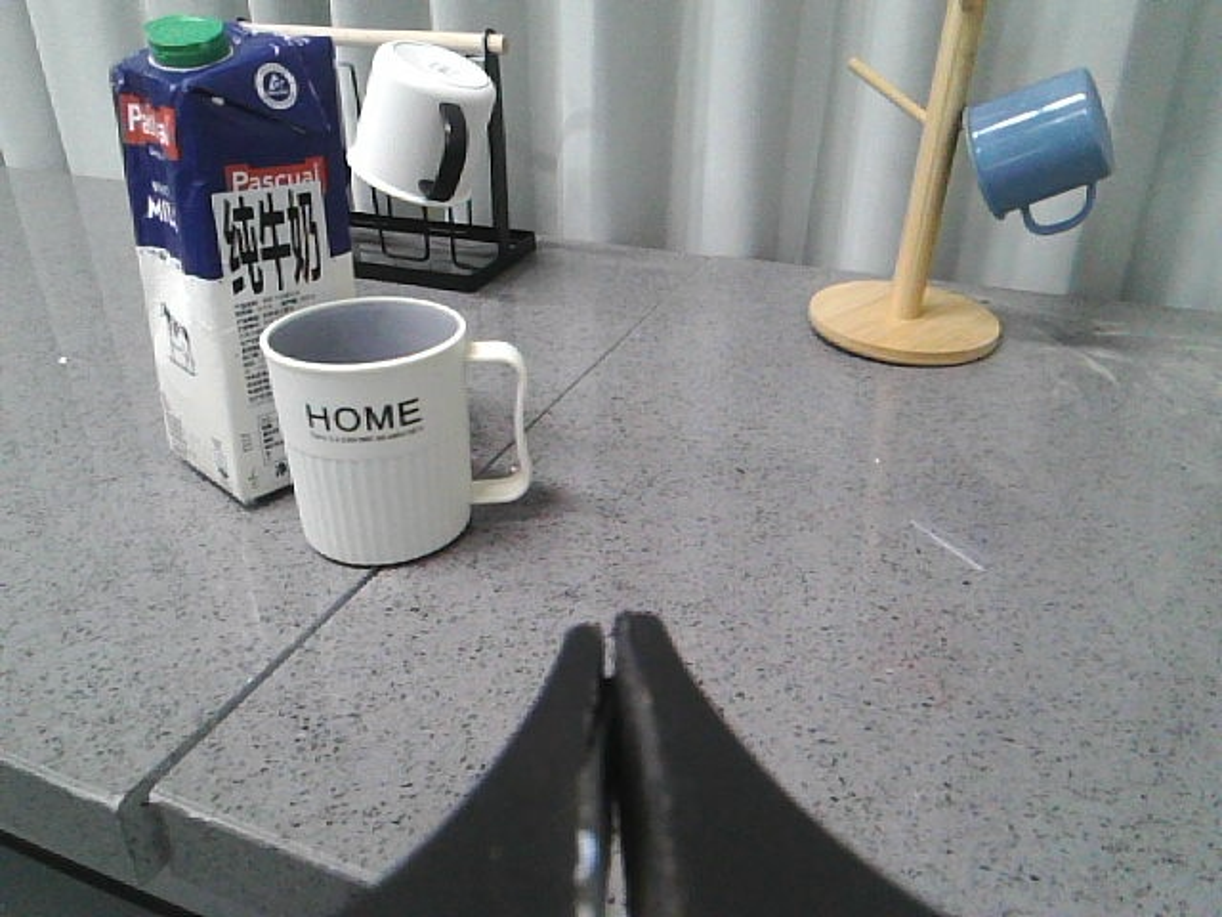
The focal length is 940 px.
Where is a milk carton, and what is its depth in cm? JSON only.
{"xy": [226, 109], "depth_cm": 37.3}
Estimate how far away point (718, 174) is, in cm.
79.0
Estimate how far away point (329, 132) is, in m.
0.409
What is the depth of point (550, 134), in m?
0.830
